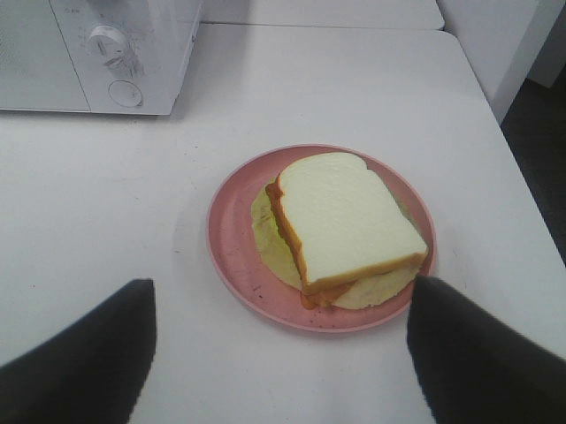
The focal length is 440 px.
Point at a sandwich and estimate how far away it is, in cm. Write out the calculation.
Pixel: (334, 236)
Opposite edges: (279, 174), (392, 296)
Apparent size = √((392 - 279)² + (296 - 174)²) = 166 px
Actual size ≈ 14.7 cm
Distance = focal length × actual size / apparent size = 440 × 14.7 / 166 = 39.0 cm
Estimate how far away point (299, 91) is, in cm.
58.3
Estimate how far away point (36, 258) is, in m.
0.409
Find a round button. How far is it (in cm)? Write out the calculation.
Pixel: (125, 93)
Opposite edges: (109, 94), (141, 94)
Apparent size = 141 - 109 = 32 px
Actual size ≈ 3.5 cm
Distance = focal length × actual size / apparent size = 440 × 3.5 / 32 = 48.1 cm
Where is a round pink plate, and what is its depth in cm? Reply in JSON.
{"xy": [248, 278], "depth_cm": 39.2}
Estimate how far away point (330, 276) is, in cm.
34.6
